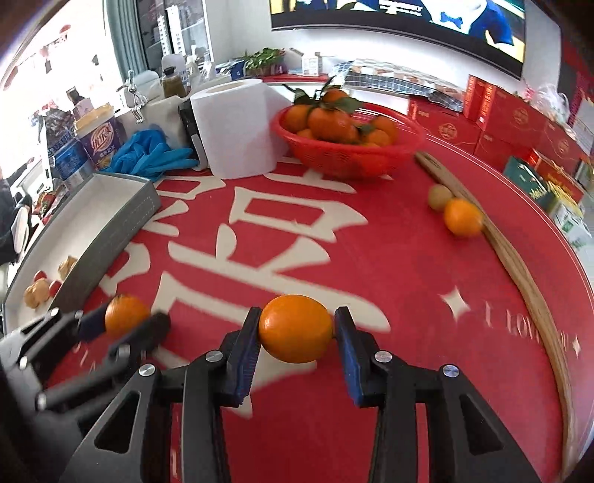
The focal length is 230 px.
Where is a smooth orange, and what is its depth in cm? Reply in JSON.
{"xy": [296, 324], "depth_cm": 9.5}
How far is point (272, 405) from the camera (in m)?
0.106
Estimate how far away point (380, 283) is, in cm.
14.9
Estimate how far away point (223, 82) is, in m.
0.265
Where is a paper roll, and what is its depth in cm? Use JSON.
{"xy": [234, 114], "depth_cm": 18.0}
